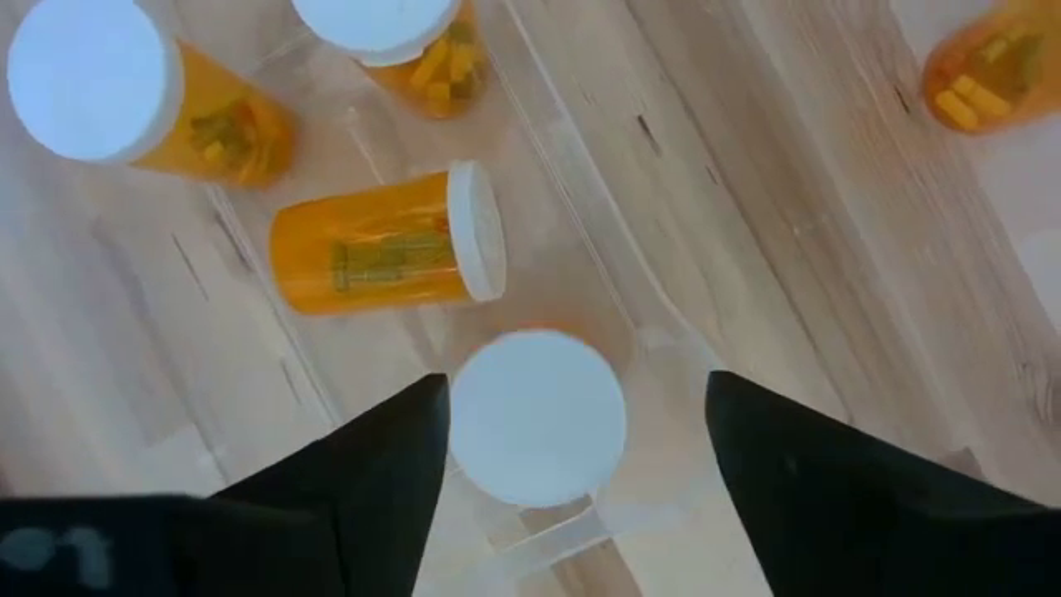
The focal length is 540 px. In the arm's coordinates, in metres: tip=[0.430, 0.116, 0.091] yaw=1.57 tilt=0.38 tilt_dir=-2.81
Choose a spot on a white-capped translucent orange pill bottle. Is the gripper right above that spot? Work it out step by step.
White-capped translucent orange pill bottle: at (536, 413)
Spot straight below the gripper: (587, 382)
Offset right in the image ≈ -0.012 m
Offset up in the image ≈ -0.008 m
Image right, in the arm's axes = (cos(yaw), sin(yaw)) = (cos(1.57), sin(1.57)) = (0.001, 1.000)
Image up, in the arm's axes = (-sin(yaw), cos(yaw)) = (-1.000, 0.001)
Move = offset right × image right + offset up × image up = -0.012 × (0.001, 1.000) + (-0.008) × (-1.000, 0.001) = (0.008, -0.012) m
New position = tip + move = (0.430, 0.116) + (0.008, -0.012) = (0.438, 0.104) m
Distance to move = √(0.008² + (-0.012)²) = 0.014 m
Lined up (within 0.02 m)? 0.014 < 0.02, so yes
